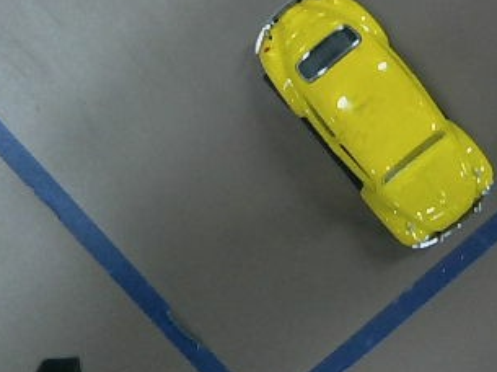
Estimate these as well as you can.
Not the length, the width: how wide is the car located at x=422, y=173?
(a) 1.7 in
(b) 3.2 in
a
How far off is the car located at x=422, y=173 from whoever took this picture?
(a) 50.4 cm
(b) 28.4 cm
b
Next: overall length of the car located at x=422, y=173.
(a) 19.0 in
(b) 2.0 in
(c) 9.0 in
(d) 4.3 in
d
